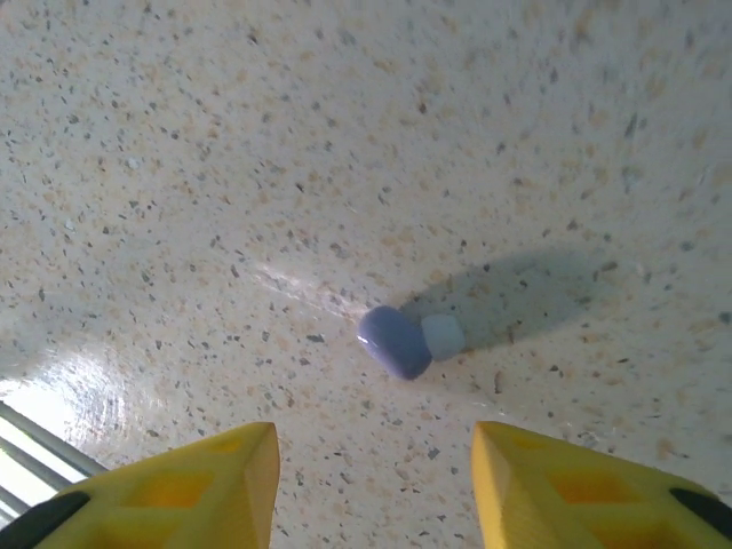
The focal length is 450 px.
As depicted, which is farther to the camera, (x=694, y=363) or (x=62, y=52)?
(x=62, y=52)

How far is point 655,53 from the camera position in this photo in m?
0.093

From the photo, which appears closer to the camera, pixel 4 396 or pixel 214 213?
pixel 214 213

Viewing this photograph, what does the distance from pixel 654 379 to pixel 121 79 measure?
0.178 m

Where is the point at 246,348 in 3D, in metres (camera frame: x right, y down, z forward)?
(-0.040, 0.023, 0.147)

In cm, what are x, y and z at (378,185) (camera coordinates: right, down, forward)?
(0.3, -2.5, 12.1)

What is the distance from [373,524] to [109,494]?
0.100m

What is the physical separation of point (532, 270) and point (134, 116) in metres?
0.133

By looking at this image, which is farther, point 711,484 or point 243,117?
point 243,117

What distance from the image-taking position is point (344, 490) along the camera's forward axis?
14.4 cm

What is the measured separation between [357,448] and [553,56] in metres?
0.119

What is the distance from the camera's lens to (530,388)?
0.381 ft

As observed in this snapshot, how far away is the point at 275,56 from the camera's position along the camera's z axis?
0.124 metres

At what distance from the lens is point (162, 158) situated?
14.5 cm

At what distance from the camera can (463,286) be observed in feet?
0.385

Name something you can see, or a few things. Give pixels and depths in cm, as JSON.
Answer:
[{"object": "table", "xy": [230, 172], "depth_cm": 13.7}, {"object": "loose lilac earbud", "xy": [397, 341], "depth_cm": 11.3}]

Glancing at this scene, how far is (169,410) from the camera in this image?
166 mm

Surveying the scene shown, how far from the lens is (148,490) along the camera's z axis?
0.226ft
